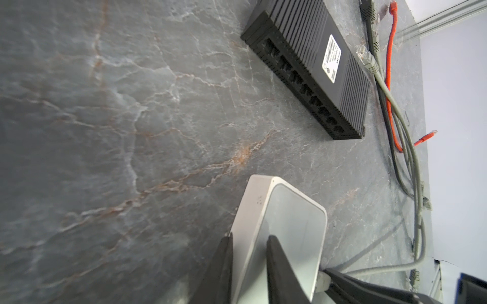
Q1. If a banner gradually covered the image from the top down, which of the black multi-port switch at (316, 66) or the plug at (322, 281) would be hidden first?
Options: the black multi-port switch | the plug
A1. the black multi-port switch

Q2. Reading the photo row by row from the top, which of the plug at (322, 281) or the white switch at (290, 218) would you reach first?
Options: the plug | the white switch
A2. the white switch

